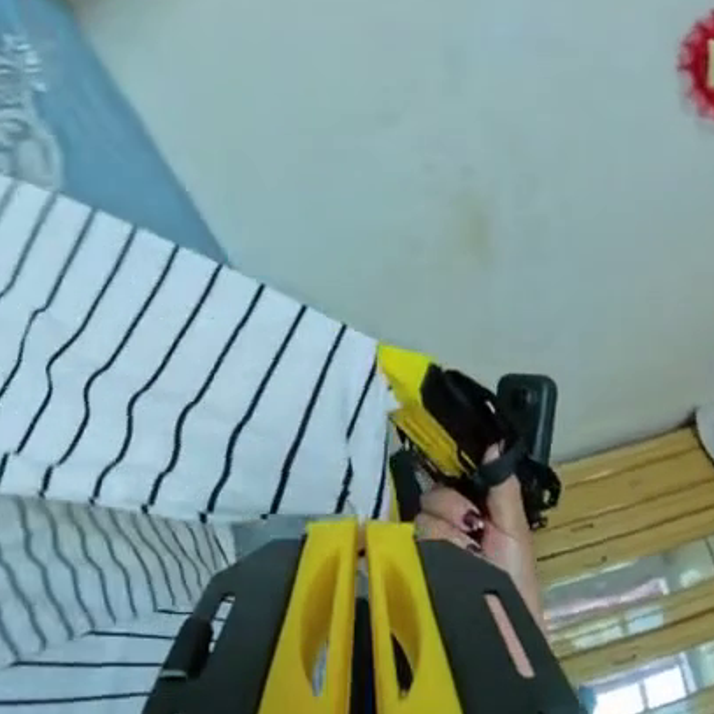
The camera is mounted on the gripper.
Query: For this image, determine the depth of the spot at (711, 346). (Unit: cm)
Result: approximately 176.7 centimeters
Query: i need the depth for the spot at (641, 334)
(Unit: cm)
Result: approximately 167.5 centimeters
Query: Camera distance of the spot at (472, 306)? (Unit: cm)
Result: approximately 150.0 centimeters
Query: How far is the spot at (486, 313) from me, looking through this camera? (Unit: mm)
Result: approximately 1523 millimeters
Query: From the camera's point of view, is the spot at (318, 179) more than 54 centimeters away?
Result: yep
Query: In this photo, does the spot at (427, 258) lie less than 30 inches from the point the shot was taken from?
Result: nope
